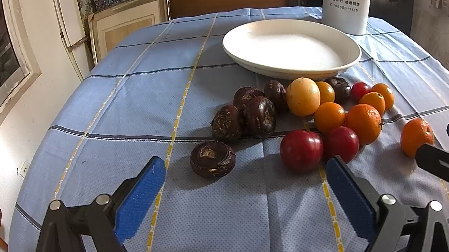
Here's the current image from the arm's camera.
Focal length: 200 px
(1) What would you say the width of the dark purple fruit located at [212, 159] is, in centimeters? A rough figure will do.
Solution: Approximately 4 cm.
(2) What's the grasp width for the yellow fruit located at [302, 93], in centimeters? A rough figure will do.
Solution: Approximately 4 cm.
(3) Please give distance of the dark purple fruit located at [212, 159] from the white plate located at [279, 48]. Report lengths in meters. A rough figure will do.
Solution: Approximately 0.27 m.
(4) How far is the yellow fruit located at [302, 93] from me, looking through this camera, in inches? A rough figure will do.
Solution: Approximately 8 in.
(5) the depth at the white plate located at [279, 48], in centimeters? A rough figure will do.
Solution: Approximately 37 cm.
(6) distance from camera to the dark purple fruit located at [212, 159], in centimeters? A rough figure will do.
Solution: Approximately 17 cm.
